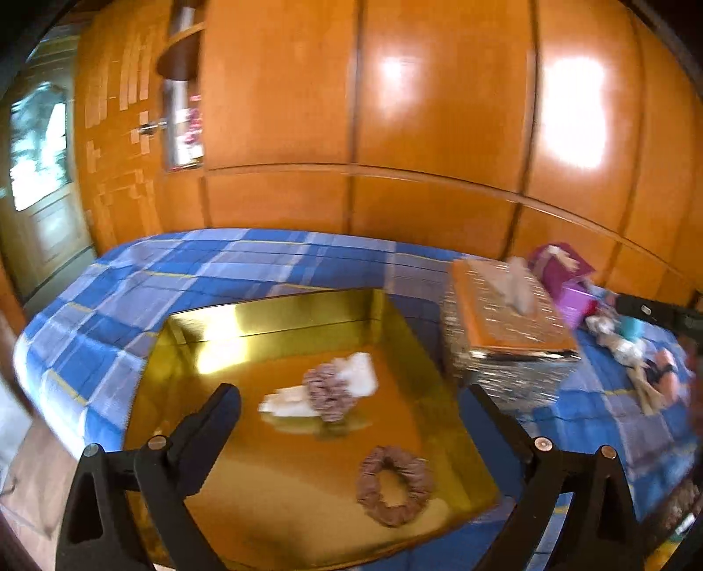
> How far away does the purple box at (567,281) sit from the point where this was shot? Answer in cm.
around 24.3 centimetres
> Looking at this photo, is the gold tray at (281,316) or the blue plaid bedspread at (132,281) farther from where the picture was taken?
the blue plaid bedspread
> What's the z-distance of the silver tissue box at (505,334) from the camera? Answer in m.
around 0.199 metres
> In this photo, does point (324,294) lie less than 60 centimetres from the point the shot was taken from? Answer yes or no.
yes
